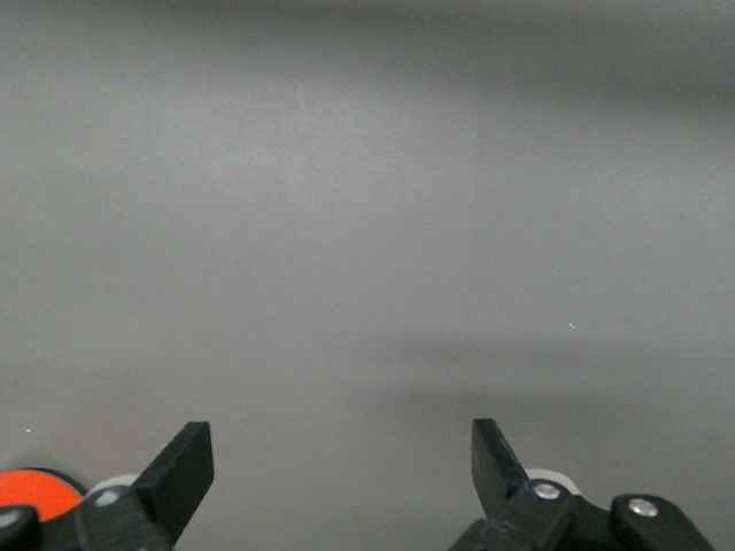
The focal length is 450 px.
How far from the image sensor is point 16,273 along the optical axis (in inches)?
22.66

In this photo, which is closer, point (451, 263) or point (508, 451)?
point (508, 451)

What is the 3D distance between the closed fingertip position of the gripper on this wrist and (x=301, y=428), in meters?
0.44

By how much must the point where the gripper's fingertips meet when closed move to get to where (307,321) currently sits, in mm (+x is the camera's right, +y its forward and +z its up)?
(-71, 400, 10)

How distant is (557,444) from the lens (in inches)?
22.30

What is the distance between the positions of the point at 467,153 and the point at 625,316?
0.914 ft

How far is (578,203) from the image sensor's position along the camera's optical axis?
532 millimetres

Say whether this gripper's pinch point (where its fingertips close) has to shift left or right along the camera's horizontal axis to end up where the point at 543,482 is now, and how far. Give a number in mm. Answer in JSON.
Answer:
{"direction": "right", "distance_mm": 55}

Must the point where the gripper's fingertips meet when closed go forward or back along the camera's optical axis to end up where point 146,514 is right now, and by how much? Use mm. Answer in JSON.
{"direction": "back", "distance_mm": 55}

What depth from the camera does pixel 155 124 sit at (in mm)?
545

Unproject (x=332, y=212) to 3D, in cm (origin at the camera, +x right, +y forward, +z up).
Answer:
(-4.7, 54.7, 8.3)

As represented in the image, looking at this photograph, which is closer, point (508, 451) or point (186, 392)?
point (508, 451)

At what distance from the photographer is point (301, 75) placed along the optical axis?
1.739 ft

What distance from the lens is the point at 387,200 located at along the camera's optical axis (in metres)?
0.54

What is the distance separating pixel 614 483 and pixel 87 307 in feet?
2.36

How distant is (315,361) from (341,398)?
0.06 m

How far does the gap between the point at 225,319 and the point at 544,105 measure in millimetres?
470

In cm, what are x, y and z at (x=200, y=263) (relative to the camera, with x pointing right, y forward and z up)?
(-21.6, 56.2, 2.2)

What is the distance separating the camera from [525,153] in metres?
0.53

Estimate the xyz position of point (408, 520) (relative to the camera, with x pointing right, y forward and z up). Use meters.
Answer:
(0.049, 0.587, -0.319)

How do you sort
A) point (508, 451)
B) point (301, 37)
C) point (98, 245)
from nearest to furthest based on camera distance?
point (508, 451)
point (301, 37)
point (98, 245)

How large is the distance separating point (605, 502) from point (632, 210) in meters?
0.37

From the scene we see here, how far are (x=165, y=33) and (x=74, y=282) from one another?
0.33 meters

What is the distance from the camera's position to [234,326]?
0.57 m

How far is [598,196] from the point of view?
0.53 m

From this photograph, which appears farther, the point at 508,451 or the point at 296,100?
the point at 296,100

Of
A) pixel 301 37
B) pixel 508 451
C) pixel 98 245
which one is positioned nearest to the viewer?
pixel 508 451
